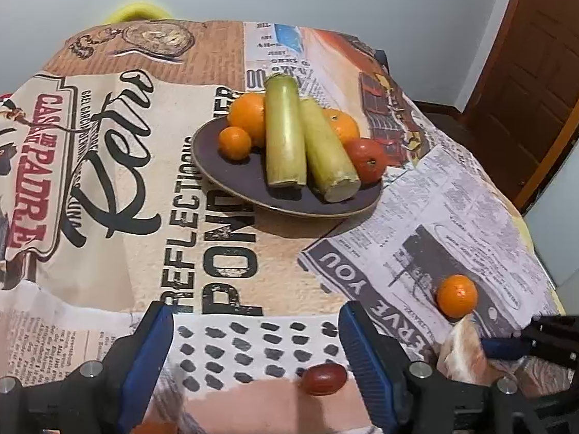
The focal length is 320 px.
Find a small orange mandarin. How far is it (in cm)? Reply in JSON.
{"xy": [235, 143], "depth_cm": 29.0}
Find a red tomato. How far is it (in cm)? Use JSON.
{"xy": [369, 157], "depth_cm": 28.0}
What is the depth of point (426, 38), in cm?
141.6
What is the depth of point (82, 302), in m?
0.191
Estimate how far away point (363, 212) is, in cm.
28.7
